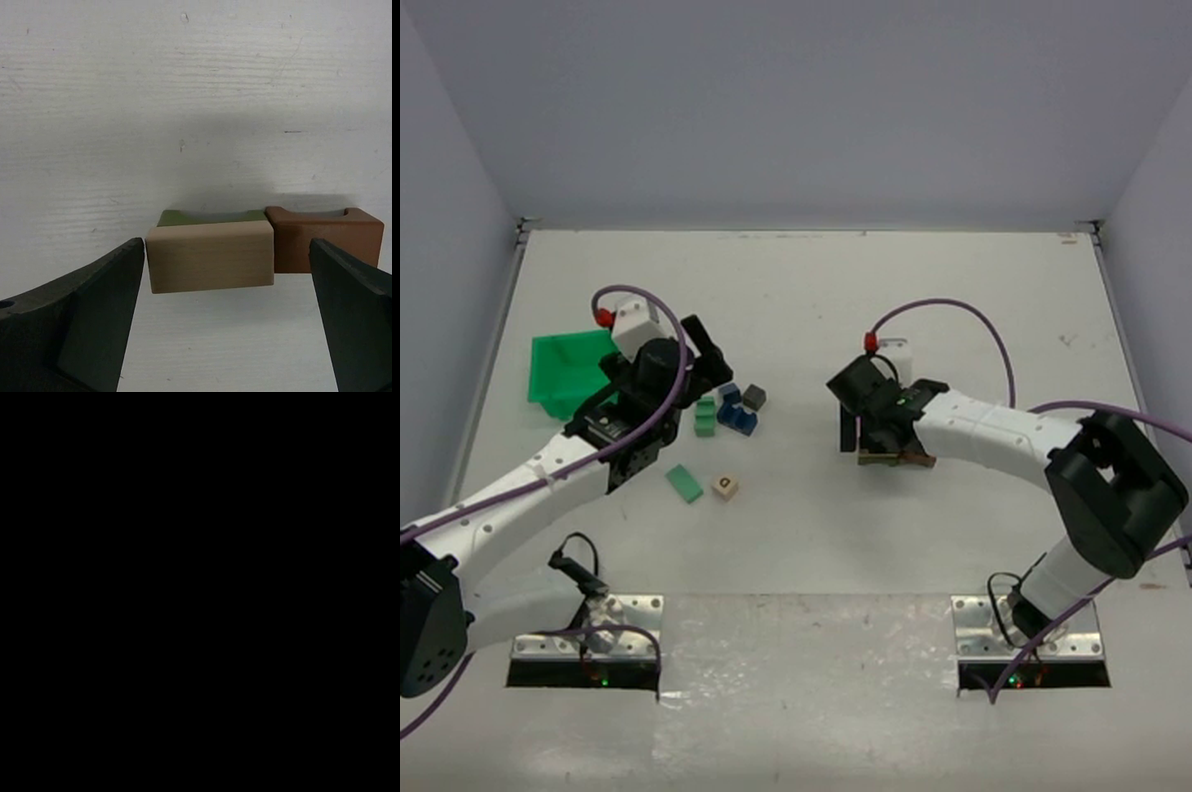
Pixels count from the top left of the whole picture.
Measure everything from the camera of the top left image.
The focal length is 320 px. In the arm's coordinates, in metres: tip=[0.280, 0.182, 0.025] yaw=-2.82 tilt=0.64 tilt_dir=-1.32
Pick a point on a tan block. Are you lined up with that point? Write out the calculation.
Tan block: pixel (210, 260)
Spot straight below the gripper: (228, 239)
Gap right in the picture ≈ -0.009 m
Gap up in the picture ≈ -0.009 m
Picture right, in the arm's axes = (cos(yaw), sin(yaw)) = (cos(-2.82), sin(-2.82)) = (-0.949, -0.316)
Picture up, in the arm's axes = (-sin(yaw), cos(yaw)) = (0.316, -0.949)
Move = gap right × picture right + gap up × picture up = -0.009 × (-0.949, -0.316) + (-0.009) × (0.316, -0.949) = (0.006, 0.011) m
Goal = tip + move = (0.280, 0.182) + (0.006, 0.011) = (0.286, 0.193) m
Distance to move = √(0.006² + 0.011²) = 0.013 m
Lined up (within 0.02 m)? 0.013 < 0.02, so yes
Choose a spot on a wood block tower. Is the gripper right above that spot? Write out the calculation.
Wood block tower: pixel (262, 240)
Spot straight below the gripper: (228, 239)
Gap right in the picture ≈ 0.015 m
Gap up in the picture ≈ 0.000 m
Picture right, in the arm's axes = (cos(yaw), sin(yaw)) = (cos(-2.82), sin(-2.82)) = (-0.949, -0.316)
Picture up, in the arm's axes = (-sin(yaw), cos(yaw)) = (0.316, -0.949)
Move = gap right × picture right + gap up × picture up = 0.015 × (-0.949, -0.316) + 0.000 × (0.316, -0.949) = (-0.014, -0.005) m
Goal = tip + move = (0.280, 0.182) + (-0.014, -0.005) = (0.266, 0.177) m
Distance to move = √((-0.014)² + (-0.005)²) = 0.015 m
Lined up (within 0.02 m)? 0.015 < 0.02, so yes
